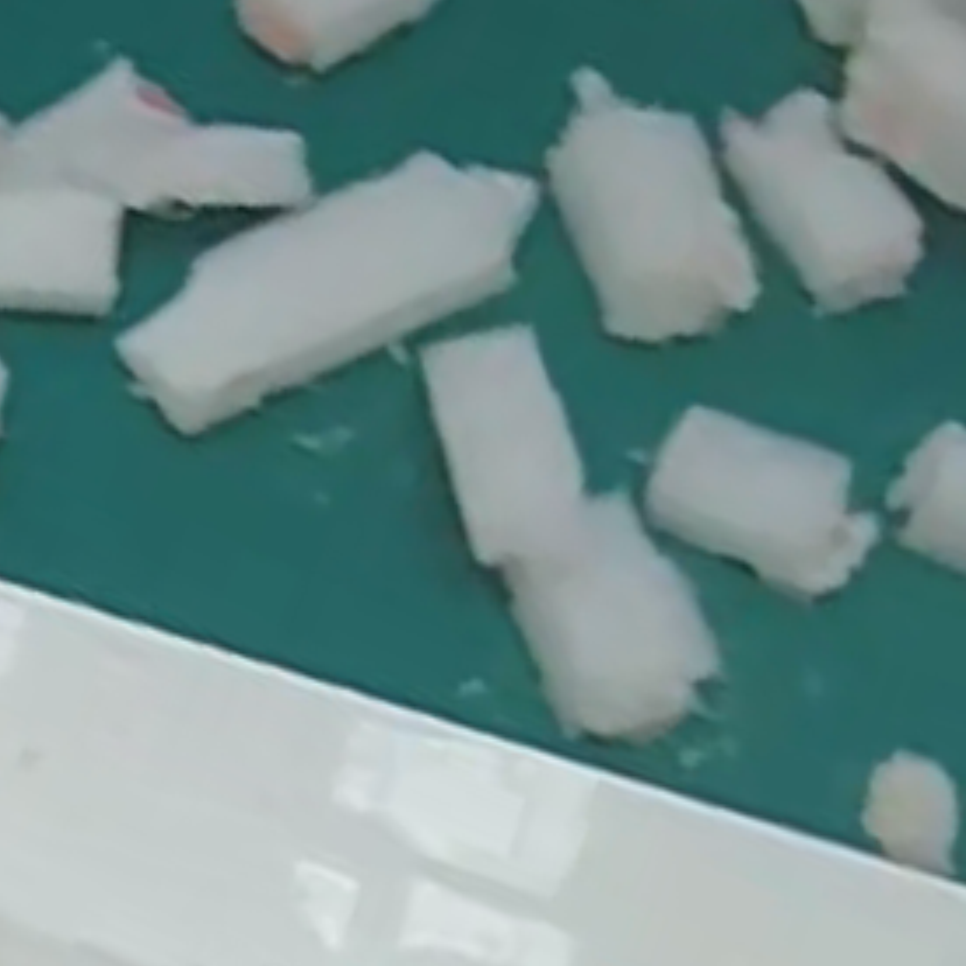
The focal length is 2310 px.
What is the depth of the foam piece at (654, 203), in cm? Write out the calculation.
Edge pixels: (587, 66), (692, 337)
Real size ≈ 6.9 cm
Apparent size = √((692 − 587)² + (337 − 66)²) = 291 px
Depth = focal length × real size ÷ apparent size = 2310 × 6.9 ÷ 291 = 54.8 cm
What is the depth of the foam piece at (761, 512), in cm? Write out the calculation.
Edge pixels: (659, 448), (870, 549)
Real size ≈ 5.1 cm
Apparent size = √((870 − 659)² + (549 − 448)²) = 234 px
Depth = focal length × real size ÷ apparent size = 2310 × 5.1 ÷ 234 = 50.3 cm
